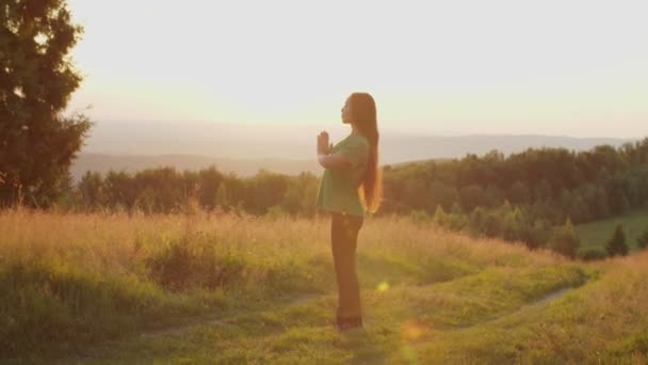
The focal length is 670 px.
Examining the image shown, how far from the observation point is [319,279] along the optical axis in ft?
39.8

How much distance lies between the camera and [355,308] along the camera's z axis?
8.47m

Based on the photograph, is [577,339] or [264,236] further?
[264,236]

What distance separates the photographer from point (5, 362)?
6453 millimetres

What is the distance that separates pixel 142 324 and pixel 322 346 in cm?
224

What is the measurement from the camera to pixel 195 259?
1030 centimetres

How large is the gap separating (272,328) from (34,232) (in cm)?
392

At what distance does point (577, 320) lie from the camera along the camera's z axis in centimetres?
920

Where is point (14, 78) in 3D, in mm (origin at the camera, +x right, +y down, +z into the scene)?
(-8584, -2881, 18609)

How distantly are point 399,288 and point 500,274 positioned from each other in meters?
4.60

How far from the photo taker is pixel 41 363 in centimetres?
658

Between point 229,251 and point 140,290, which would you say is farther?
point 229,251

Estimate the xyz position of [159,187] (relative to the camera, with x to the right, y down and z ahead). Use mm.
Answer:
(-16928, 493, 69000)

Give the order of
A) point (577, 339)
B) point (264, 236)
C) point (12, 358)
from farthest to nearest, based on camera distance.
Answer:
point (264, 236) → point (577, 339) → point (12, 358)

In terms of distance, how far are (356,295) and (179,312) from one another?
2.30 metres

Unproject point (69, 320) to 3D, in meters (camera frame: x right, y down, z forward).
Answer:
(-2.81, 1.52, 7.41)

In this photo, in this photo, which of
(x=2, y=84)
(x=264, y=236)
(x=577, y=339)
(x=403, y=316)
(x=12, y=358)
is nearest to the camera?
(x=12, y=358)

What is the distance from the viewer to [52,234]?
9.97 m

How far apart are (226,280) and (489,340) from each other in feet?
13.7

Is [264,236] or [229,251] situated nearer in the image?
[229,251]

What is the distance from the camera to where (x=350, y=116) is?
8227 millimetres

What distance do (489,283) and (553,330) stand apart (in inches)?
231

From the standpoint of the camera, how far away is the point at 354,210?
319 inches
